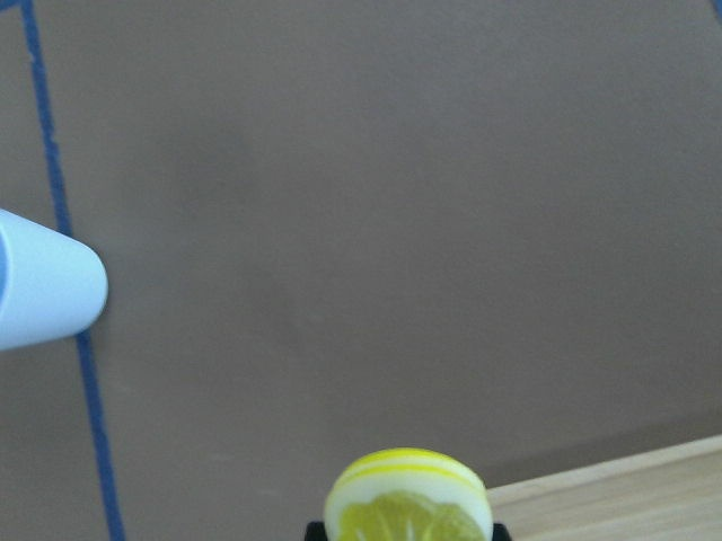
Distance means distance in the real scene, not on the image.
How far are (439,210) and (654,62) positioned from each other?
5.40 inches

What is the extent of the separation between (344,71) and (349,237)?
3.86 inches

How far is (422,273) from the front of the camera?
0.939ft

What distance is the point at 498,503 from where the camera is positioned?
0.251m

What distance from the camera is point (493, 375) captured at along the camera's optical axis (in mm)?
275

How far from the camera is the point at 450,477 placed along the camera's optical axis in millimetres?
134

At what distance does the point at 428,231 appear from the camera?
288 mm

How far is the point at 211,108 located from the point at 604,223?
23.4 centimetres

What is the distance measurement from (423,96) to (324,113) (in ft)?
0.190

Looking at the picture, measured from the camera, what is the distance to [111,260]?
0.318 meters

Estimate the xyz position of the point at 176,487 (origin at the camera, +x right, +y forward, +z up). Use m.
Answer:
(-0.106, 0.297, -0.125)

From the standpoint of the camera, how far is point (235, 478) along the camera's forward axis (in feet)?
0.959

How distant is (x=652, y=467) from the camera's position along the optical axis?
0.241 meters

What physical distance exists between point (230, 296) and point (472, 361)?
0.463 ft

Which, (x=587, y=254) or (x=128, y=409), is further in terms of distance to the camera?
(x=128, y=409)

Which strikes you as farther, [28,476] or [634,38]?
[28,476]

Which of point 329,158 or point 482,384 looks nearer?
point 482,384

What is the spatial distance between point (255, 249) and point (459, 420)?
14.8 cm

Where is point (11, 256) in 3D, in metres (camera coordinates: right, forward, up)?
(-0.158, 0.235, 0.006)

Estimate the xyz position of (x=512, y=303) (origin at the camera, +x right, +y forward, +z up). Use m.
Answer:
(0.080, 0.277, -0.019)

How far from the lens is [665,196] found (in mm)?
270
